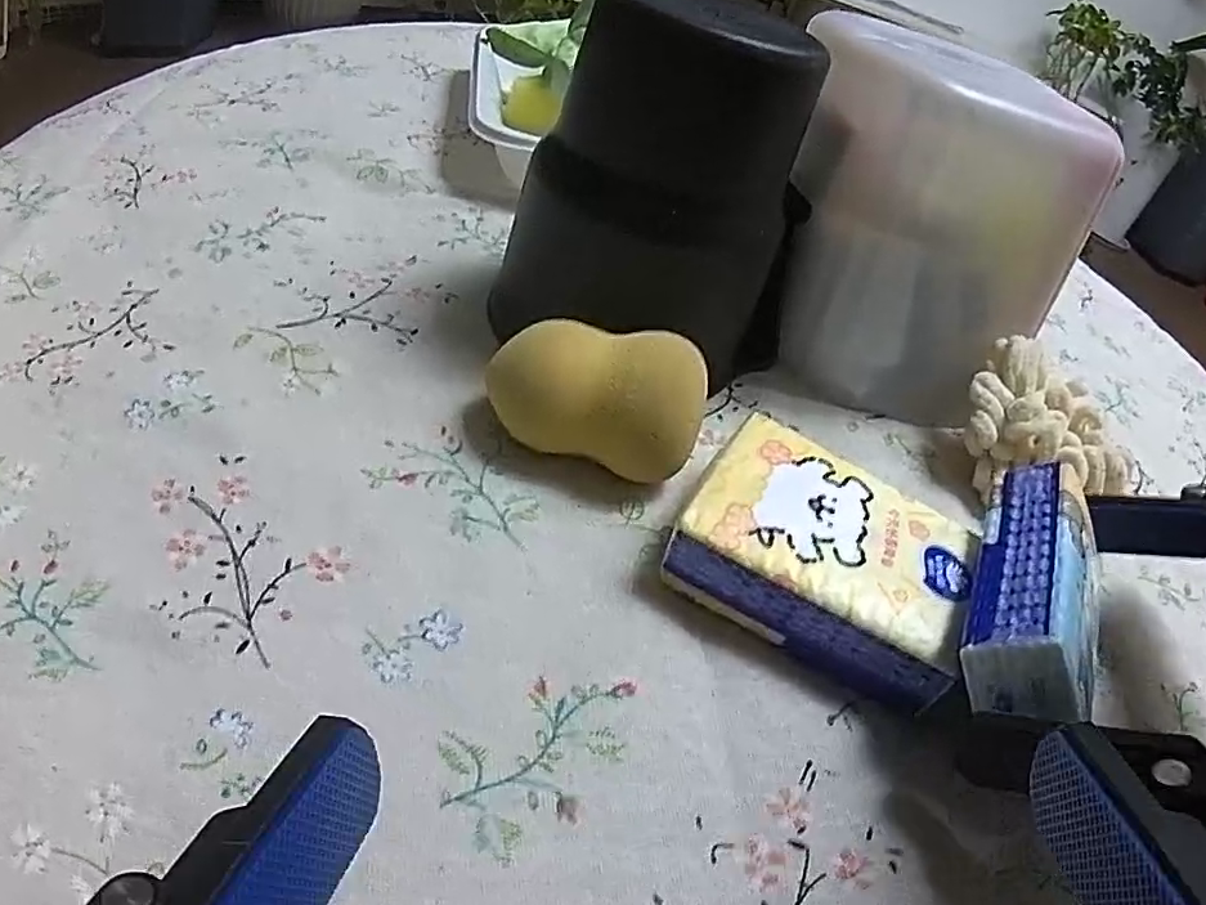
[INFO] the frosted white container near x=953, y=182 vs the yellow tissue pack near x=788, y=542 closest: The yellow tissue pack.
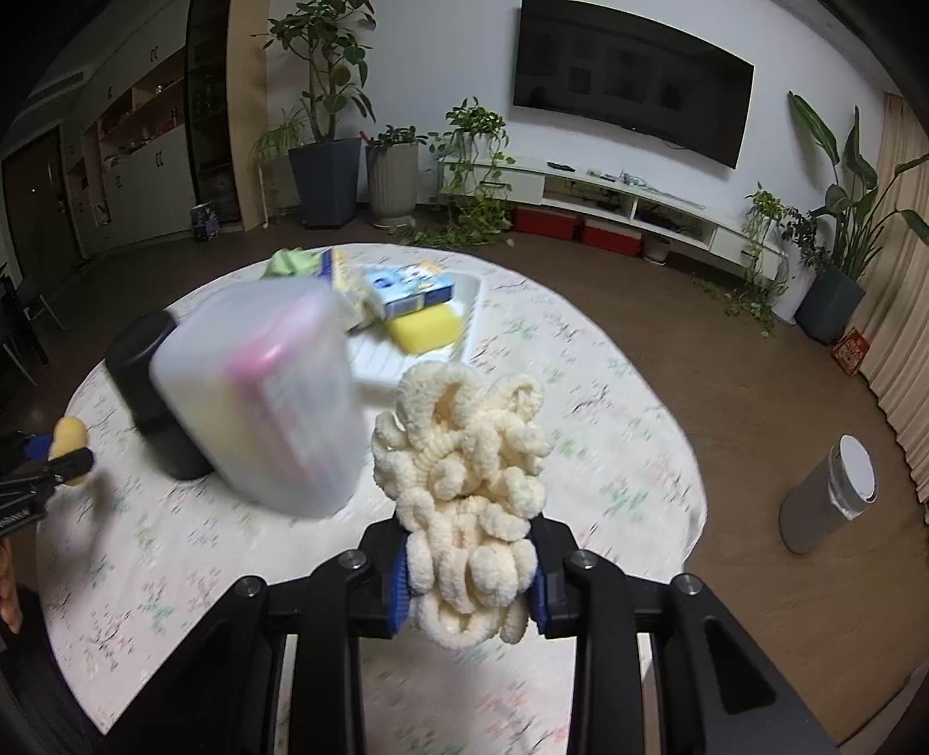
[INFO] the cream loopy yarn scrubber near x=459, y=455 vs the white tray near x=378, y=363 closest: The cream loopy yarn scrubber.
